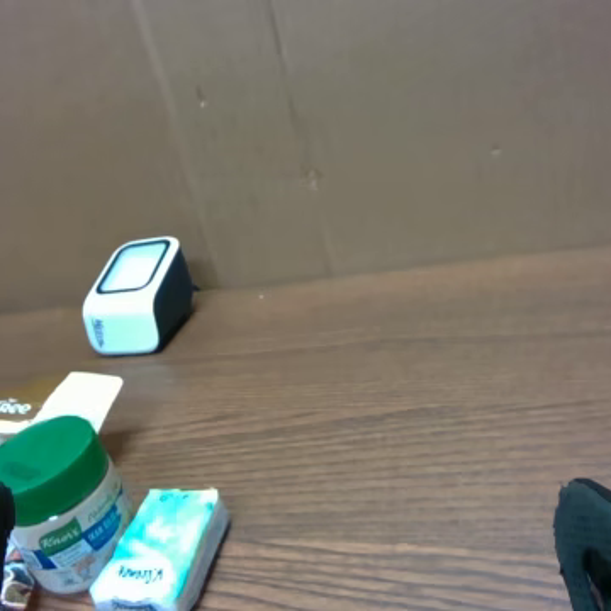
If only the gripper can be moved, which way, right or left, should it go in the camera image to line up with the teal wipes pack?
=> left
To move the green lid toward the middle of the image, do I slide it left or right?
=> right
If the robot finishes with the green lid and moves on to the teal wipes pack, is its sideways motion in the image to the right or left?
=> right
